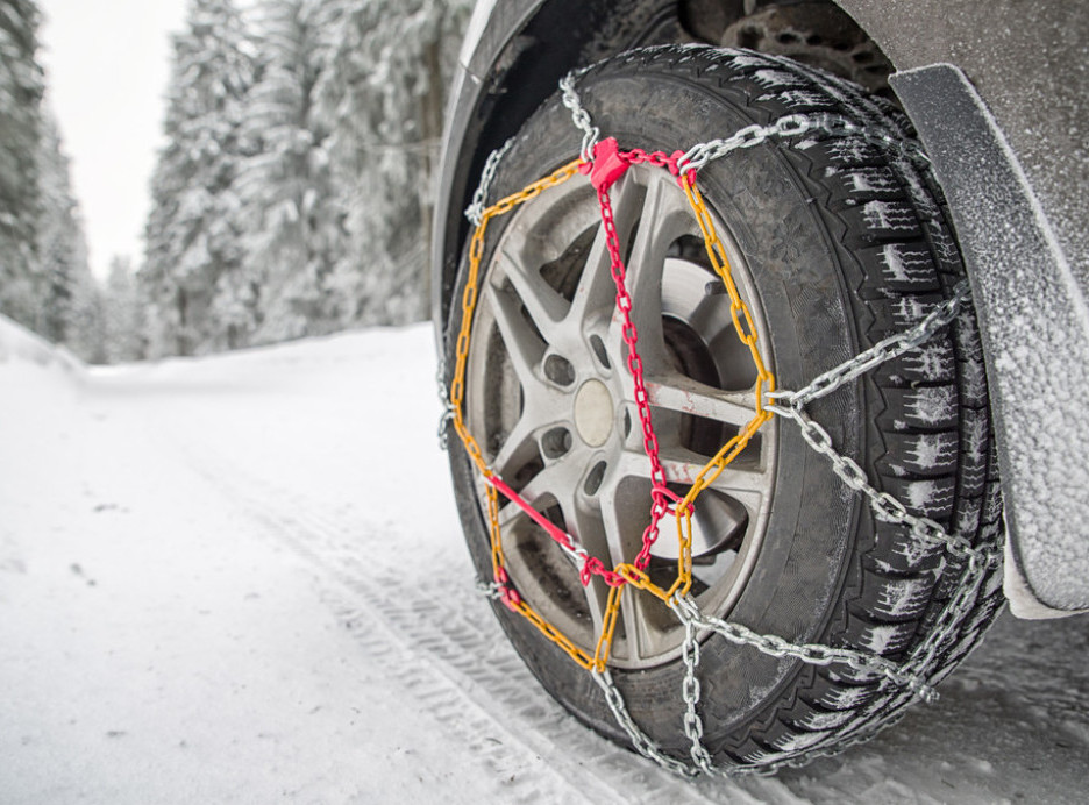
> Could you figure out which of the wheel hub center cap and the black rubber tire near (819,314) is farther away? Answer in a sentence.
The wheel hub center cap is more distant.
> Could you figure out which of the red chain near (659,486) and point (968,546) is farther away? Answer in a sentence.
The red chain near (659,486) is more distant.
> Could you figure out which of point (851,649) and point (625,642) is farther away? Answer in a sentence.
Point (625,642) is more distant.
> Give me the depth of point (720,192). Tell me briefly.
31.0 inches or so.
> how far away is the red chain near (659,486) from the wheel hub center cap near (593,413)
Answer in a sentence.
They're about 5.0 inches apart.
